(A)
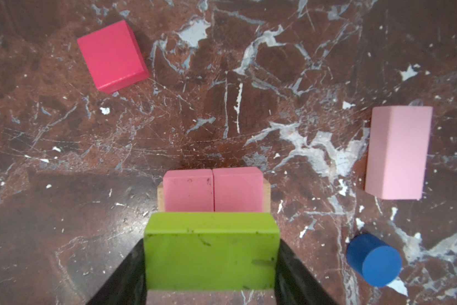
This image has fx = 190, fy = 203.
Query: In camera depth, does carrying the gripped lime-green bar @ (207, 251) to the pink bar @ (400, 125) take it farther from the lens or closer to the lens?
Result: farther
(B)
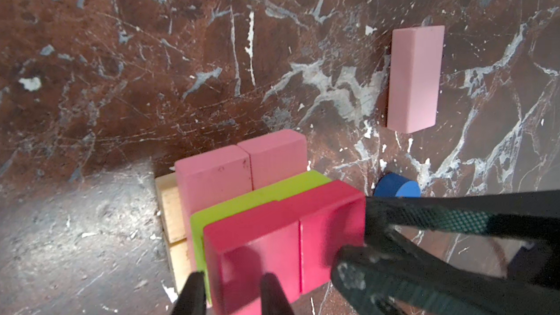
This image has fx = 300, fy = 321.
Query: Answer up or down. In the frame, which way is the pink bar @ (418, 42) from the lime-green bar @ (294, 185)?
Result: up
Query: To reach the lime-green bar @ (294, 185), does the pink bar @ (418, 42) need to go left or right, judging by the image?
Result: left
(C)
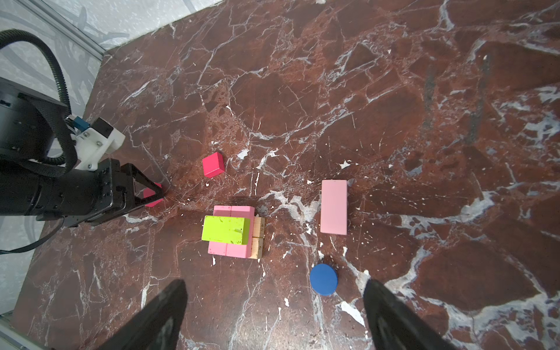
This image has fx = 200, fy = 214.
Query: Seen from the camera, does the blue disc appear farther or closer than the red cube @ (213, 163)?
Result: closer
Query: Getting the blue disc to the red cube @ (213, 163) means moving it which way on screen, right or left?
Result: left
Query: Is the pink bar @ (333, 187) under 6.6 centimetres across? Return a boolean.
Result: true
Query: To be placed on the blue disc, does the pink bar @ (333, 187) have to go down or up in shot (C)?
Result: down
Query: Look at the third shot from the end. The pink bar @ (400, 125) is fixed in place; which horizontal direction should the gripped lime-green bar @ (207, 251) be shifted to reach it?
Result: right
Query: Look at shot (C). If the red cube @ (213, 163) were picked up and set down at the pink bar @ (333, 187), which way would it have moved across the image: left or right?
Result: right
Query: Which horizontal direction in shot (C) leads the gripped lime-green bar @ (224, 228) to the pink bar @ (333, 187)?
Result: right
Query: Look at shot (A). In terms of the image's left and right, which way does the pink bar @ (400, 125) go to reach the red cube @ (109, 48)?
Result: left
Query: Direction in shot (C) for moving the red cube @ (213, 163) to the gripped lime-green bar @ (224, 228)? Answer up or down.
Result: down
